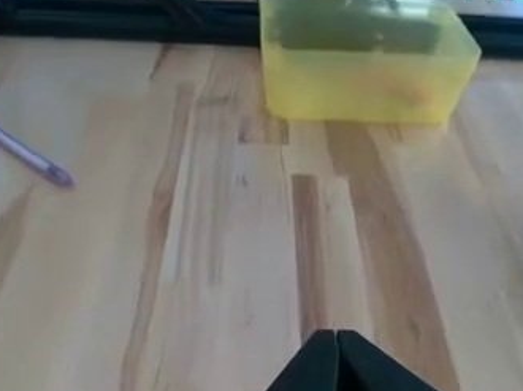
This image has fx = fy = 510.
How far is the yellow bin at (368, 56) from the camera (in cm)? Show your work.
Physical size ≈ 17.9 cm
Edges: (262, 54), (477, 61)
Apparent size = √((477 − 262)² + (61 − 54)²) = 215 px
Depth = focal length × physical size ÷ apparent size = 510 × 17.9 ÷ 215 = 42.5 cm
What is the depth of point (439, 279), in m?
0.34
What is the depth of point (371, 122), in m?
0.46
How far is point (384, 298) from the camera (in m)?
0.33
